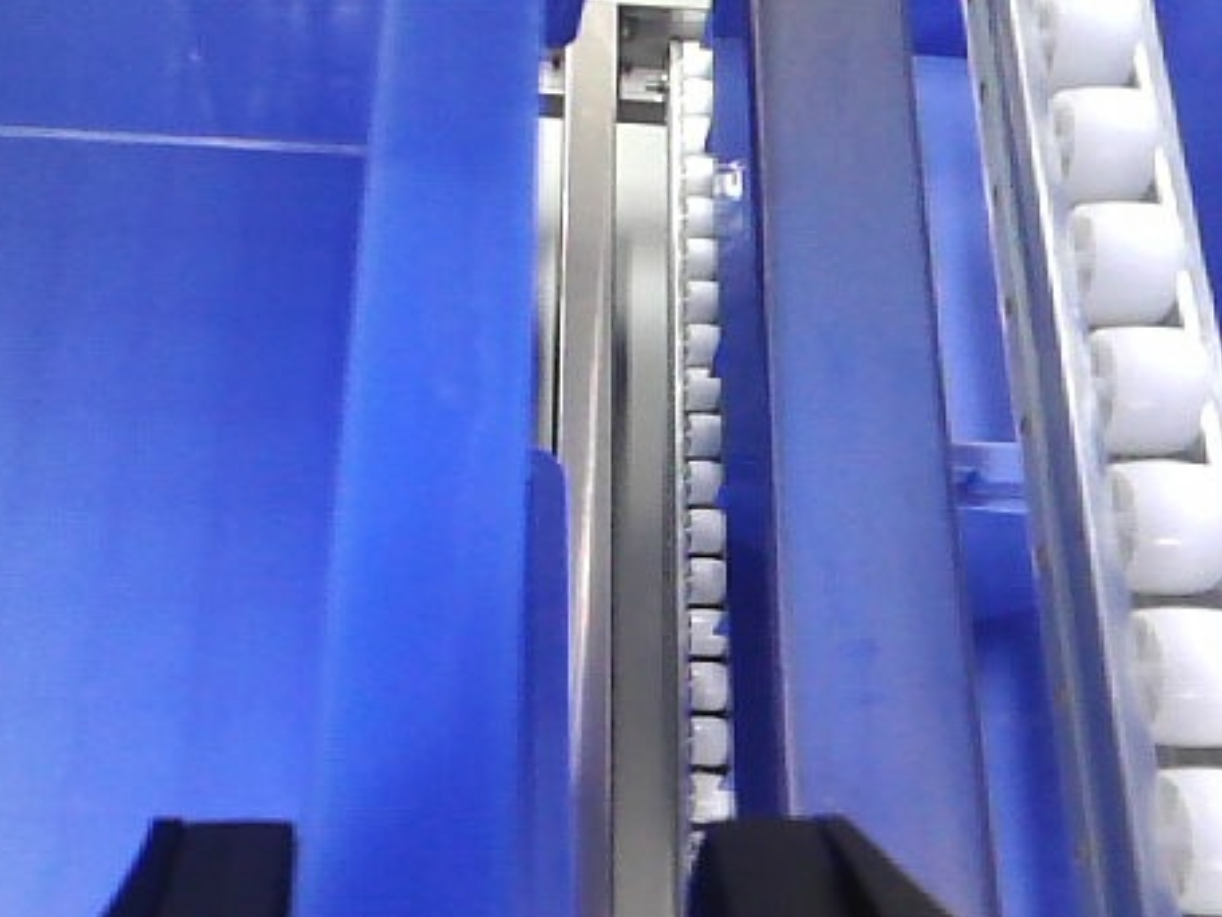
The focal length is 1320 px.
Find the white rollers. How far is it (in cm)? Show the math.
Pixel: (1137, 408)
Opposite edges: (1146, 332), (1160, 457)
Span in the image = √((1160 - 1146)² + (457 - 332)²) = 126 px
Real span ≈ 2.9 cm
Depth = focal length × real span / span in the image = 1320 × 2.9 / 126 = 30.4 cm
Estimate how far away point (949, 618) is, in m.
0.249
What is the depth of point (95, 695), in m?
0.259
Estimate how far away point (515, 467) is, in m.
0.135
